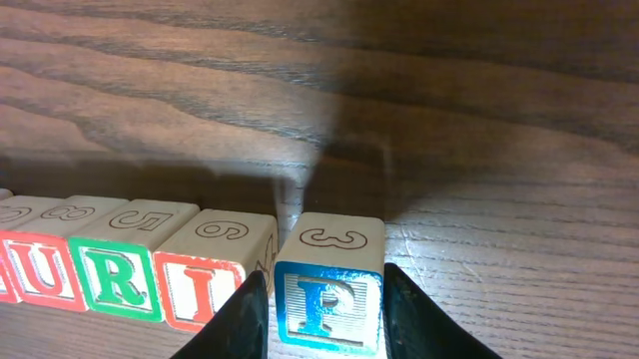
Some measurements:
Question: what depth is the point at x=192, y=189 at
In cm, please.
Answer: The depth is 12.2 centimeters.

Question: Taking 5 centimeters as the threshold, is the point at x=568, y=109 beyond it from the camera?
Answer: yes

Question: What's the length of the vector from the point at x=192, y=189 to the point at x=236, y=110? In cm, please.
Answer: ~3.7 centimeters

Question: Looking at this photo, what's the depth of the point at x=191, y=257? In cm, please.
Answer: 9.4 centimeters.

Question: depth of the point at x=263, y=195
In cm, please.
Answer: It's about 11.7 centimeters away.

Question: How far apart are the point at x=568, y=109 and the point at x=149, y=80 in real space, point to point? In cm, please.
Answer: They're about 13.0 centimeters apart.

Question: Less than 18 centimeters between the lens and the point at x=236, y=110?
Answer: yes

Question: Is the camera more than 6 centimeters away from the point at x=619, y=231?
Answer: yes

